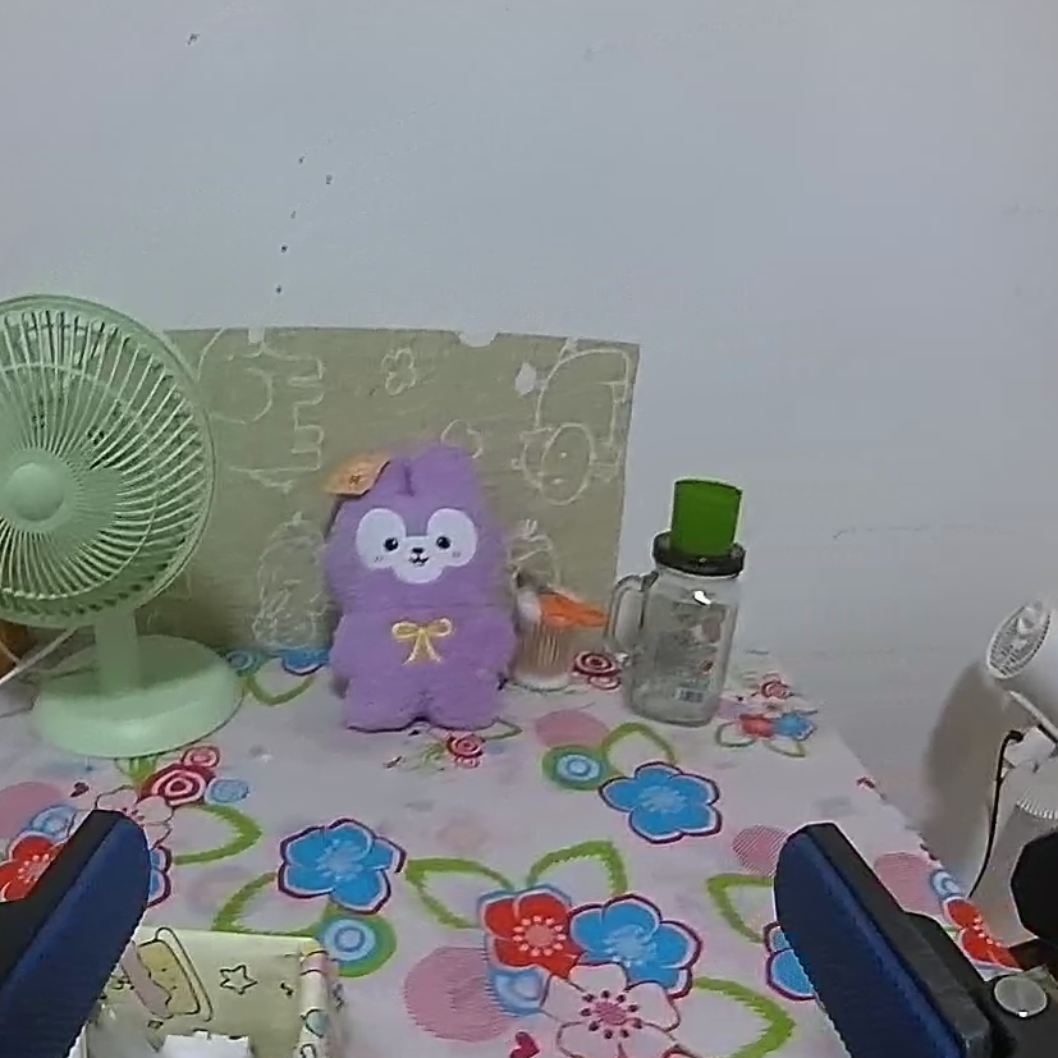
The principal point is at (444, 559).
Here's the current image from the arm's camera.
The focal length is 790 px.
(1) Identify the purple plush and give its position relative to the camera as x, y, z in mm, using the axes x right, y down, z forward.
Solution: (-29, 2, 574)
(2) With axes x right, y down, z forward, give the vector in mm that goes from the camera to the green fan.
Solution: (-232, -51, 415)
